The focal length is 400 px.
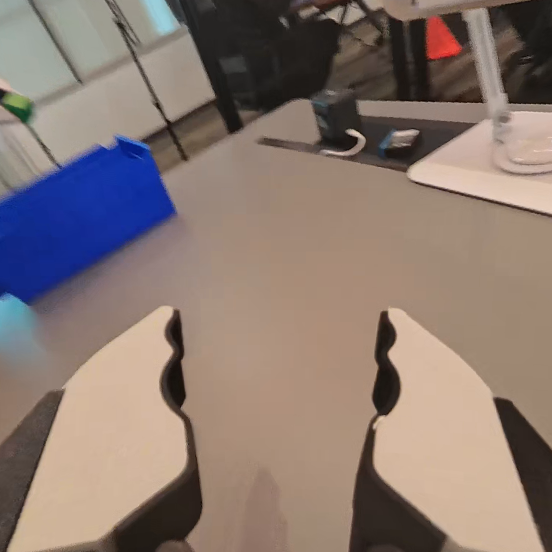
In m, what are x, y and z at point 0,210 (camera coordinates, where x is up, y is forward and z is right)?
(0.097, 0.715, -0.464)

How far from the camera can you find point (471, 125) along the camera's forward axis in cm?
53.9

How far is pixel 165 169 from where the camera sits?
3844 millimetres

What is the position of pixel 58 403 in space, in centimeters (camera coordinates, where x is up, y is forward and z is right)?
(-2.8, 8.3, -4.6)

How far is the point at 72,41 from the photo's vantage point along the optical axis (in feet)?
15.245

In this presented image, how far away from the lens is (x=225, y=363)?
1.110ft

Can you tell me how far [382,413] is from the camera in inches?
3.90

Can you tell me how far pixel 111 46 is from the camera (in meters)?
4.820

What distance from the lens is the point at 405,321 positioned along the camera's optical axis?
11.6cm

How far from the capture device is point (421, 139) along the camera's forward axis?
55.5 centimetres

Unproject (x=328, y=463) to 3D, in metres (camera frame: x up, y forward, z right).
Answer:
(-0.118, 0.231, 0.033)

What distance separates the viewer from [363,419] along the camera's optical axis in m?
0.248
